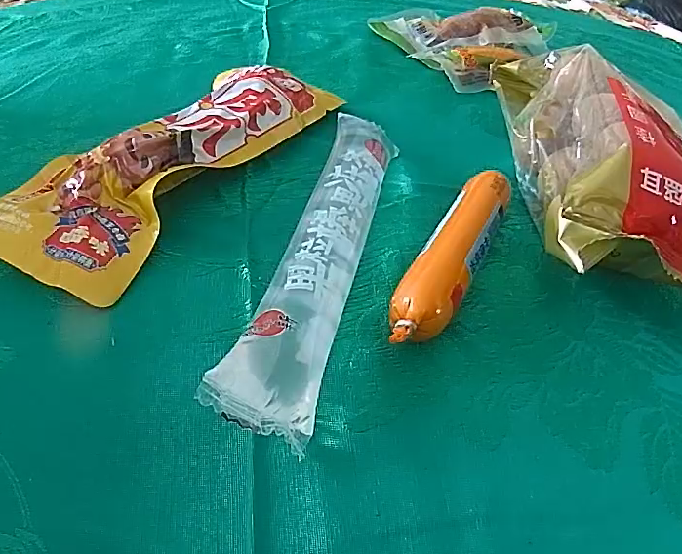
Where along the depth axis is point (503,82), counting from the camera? about 24.3 cm
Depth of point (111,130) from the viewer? about 24.9 cm
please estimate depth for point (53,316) about 15.8 cm
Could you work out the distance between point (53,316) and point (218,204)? about 7.0 cm
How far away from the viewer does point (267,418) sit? about 12.7 cm
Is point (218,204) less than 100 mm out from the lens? nope
